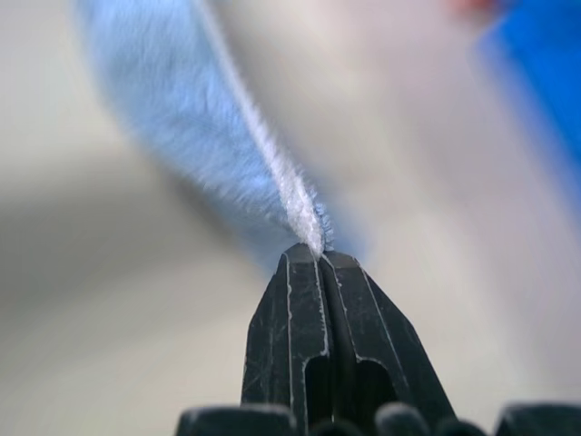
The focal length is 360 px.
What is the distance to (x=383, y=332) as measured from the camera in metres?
0.06

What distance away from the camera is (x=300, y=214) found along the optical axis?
10.6 centimetres

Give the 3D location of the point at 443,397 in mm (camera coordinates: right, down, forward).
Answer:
(25, 29, 56)

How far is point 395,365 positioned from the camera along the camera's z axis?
59mm

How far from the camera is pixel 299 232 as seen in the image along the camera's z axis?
10.3 cm

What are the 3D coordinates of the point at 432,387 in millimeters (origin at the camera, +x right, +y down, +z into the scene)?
(24, 27, 57)

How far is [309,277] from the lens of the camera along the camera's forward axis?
7.5 cm

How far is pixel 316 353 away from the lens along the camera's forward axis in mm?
59

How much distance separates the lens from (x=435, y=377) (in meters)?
0.06

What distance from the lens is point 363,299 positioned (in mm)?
71

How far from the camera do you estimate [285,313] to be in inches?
2.60

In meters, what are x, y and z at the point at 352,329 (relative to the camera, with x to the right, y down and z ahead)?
(0.012, 0.020, 0.064)
